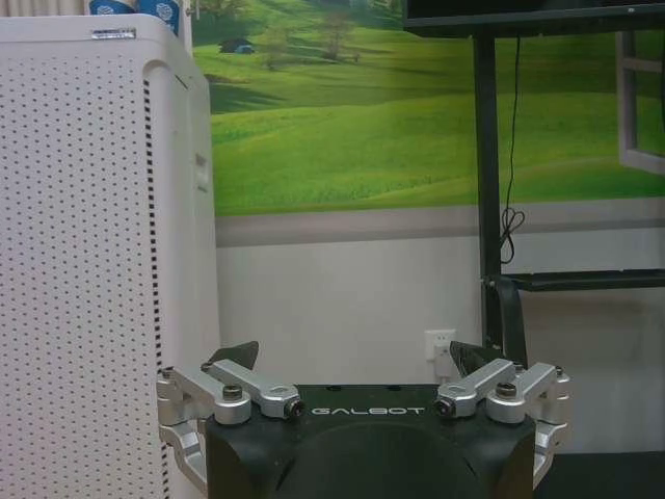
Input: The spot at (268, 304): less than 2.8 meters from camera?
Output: yes
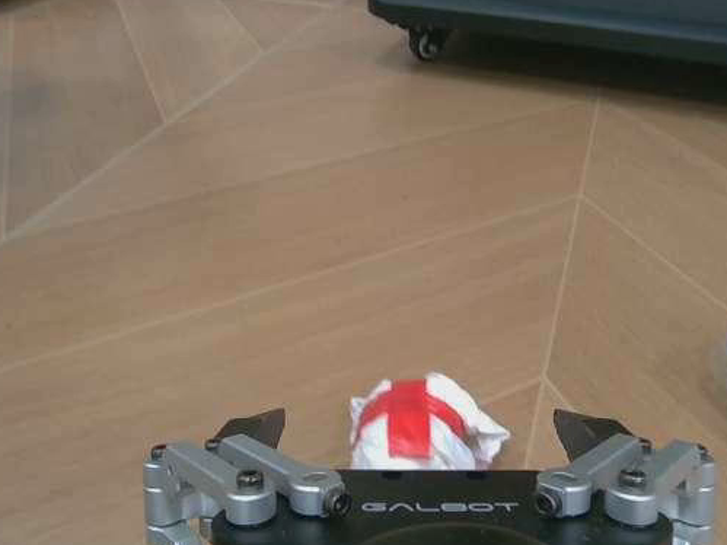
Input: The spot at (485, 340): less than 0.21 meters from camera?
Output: no
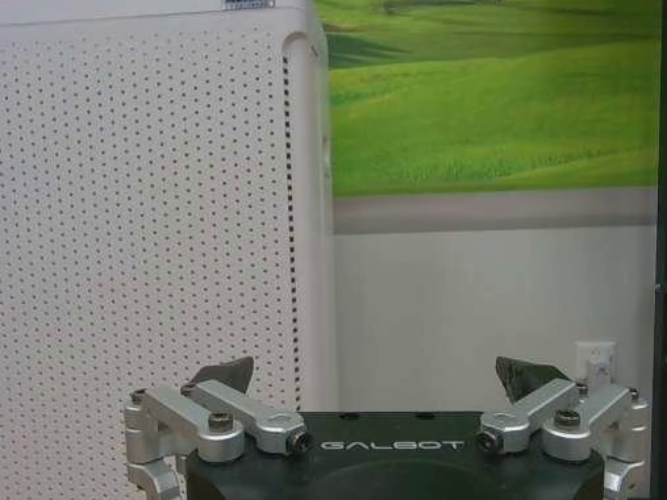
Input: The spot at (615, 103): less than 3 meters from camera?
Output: yes
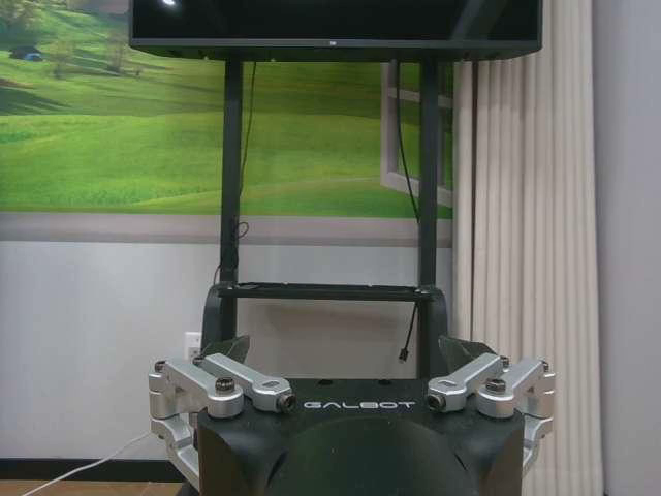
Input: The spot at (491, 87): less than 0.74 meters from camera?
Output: no
